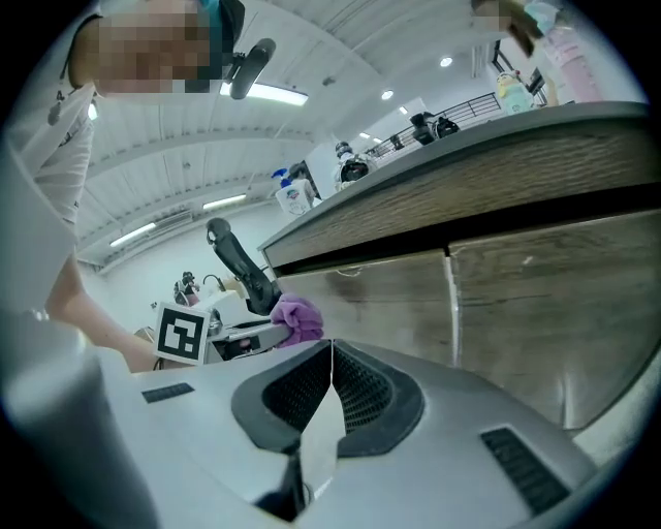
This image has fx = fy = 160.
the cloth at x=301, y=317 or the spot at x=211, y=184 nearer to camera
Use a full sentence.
In the comparison between the cloth at x=301, y=317 and the spot at x=211, y=184, the closer to the camera is the cloth at x=301, y=317.
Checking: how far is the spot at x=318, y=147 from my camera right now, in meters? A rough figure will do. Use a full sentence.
From the lens, the spot at x=318, y=147 is about 3.1 metres away.
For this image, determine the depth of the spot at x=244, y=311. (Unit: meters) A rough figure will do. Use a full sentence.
Looking through the camera, the spot at x=244, y=311 is about 1.4 metres away.
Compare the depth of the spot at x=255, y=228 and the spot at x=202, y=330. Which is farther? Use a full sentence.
In this photo, of the spot at x=255, y=228 and the spot at x=202, y=330, the more distant one is the spot at x=255, y=228.
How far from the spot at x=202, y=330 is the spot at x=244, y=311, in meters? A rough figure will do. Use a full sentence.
distance from the spot at x=244, y=311 to the spot at x=202, y=330 is roughly 1.5 metres
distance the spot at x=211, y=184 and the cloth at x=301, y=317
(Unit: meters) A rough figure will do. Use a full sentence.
The direct distance between the spot at x=211, y=184 and the cloth at x=301, y=317 works out to 4.4 metres.
